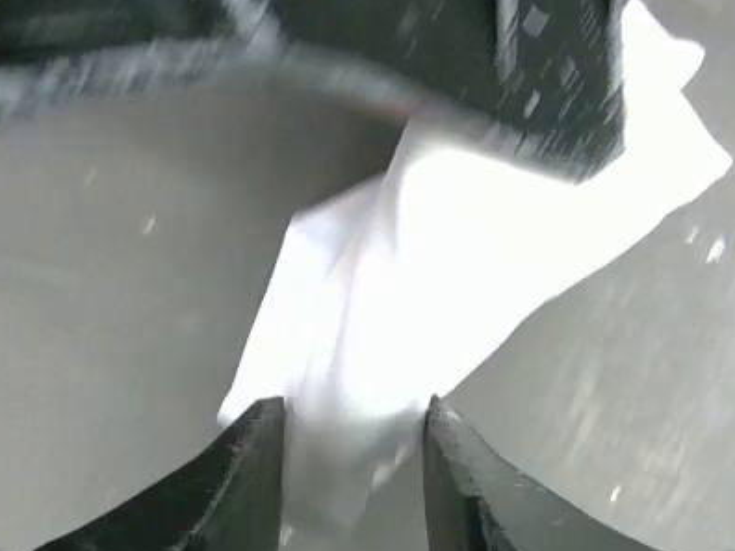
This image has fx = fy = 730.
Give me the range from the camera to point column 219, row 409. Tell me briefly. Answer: Along the camera's viewing axis, point column 219, row 409 is 6.5 inches out.
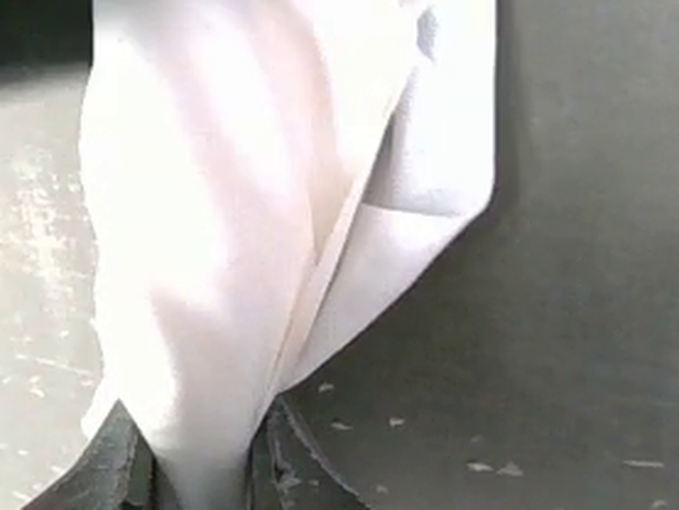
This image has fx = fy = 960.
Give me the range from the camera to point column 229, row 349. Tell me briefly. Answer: Along the camera's viewing axis, point column 229, row 349 is 4.5 inches out.
